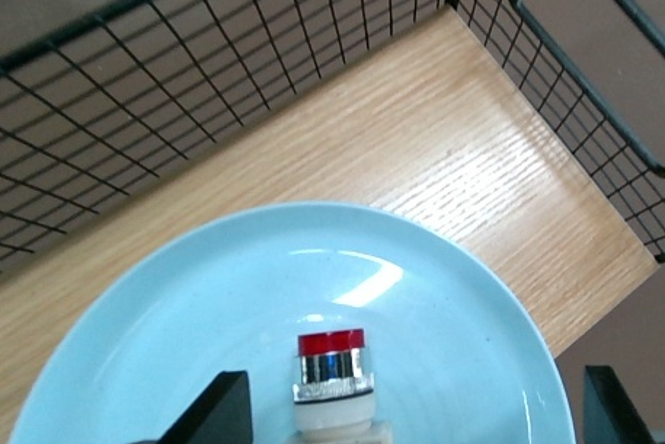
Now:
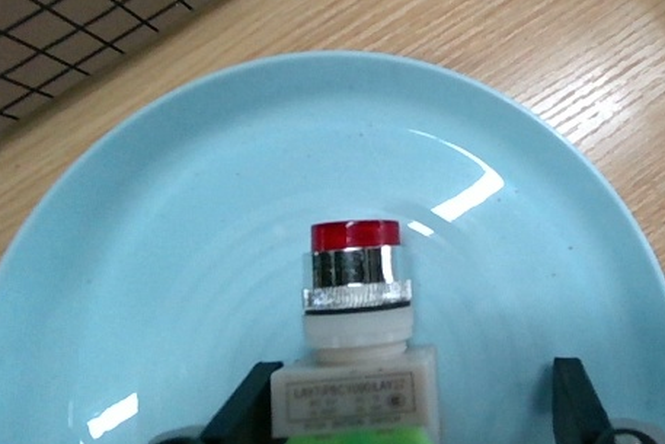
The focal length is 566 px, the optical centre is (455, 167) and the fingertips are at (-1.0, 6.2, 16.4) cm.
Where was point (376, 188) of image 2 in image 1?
[340, 300]
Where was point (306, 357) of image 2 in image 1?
[296, 436]
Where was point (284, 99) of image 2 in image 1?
[269, 234]
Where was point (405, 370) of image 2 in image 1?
[375, 441]
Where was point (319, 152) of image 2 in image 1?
[296, 274]
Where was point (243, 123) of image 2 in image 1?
[235, 253]
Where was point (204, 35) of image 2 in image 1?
[197, 181]
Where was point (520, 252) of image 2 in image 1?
[451, 344]
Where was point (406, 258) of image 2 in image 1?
[369, 356]
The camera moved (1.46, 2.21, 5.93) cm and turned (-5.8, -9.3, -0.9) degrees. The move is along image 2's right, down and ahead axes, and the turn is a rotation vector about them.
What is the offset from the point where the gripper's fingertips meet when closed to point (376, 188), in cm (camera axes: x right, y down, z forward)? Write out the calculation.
In image 1: (340, 300)
Lens distortion: small
Without the rotation = (340, 300) rotated by (5.8, 9.3, 0.9) degrees = (433, 238)
Disparity in x = 433 - 376 = 57 px
Pixels from centre = 433 - 455 = -22 px
Depth = (focal length × move right - pixels from centre × move ahead) / disparity = (566 × 1.46 - (-22) × 5.93) / 57 = (826.36 - (-130.46)) / 57 = 956.82 / 57 = 16.8 cm
Right of the camera = (x - centre x) × depth / focal length = (376 - 455) × 16.8 / 566 = -2.3 cm
Down from the camera = (y - centre y) × depth / focal length = (188 - 167) × 16.8 / 566 = 0.6 cm
From the fingertips = (right, down, depth) - fingertips = (-2.3, 0.6, 16.8) - (-1.0, 6.2, 16.4) = (-1.3, -5.6, 0.4) cm
If I closed now, would that point be between the fingertips? no
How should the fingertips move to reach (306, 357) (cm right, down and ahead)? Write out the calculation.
In image 1: (296, 436)
Lens distortion: small
Without the rotation = (296, 436) rotated by (5.8, 9.3, 0.9) degrees = (393, 360)
Disparity in x = 393 - 306 = 87 px
Pixels from centre = 393 - 455 = -62 px
Depth = (focal length × move right - pixels from centre × move ahead) / disparity = (566 × 1.46 - (-62) × 5.93) / 87 = (826.36 - (-367.66)) / 87 = 1194.02 / 87 = 13.7 cm
Right of the camera = (x - centre x) × depth / focal length = (306 - 455) × 13.7 / 566 = -3.6 cm
Down from the camera = (y - centre y) × depth / focal length = (357 - 167) × 13.7 / 566 = 4.6 cm
From the fingertips = (right, down, depth) - fingertips = (-3.6, 4.6, 13.7) - (-1.0, 6.2, 16.4) = (-2.6, -1.6, -2.7) cm
If I closed now, would that point be between the fingertips? no
